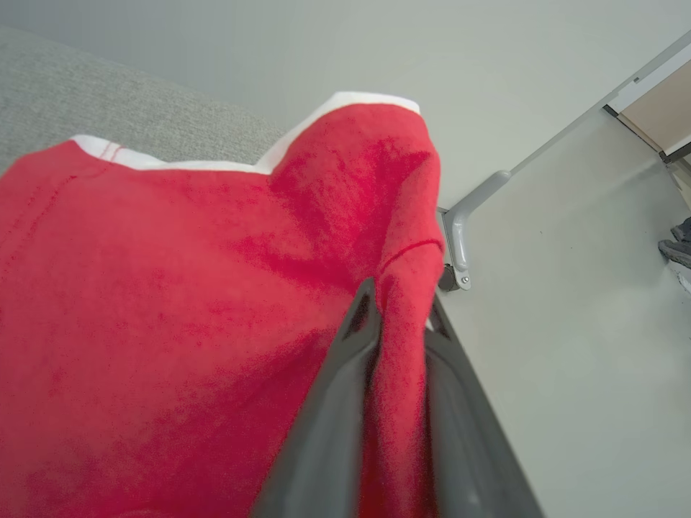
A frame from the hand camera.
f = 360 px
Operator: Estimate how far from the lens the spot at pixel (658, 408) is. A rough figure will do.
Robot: 1.21 m.
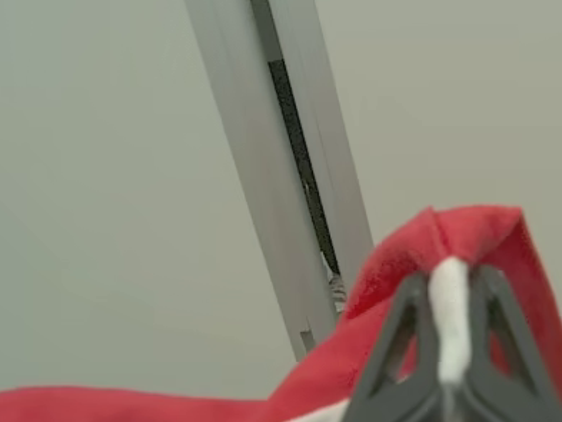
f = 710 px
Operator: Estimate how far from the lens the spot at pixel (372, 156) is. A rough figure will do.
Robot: 0.48 m.
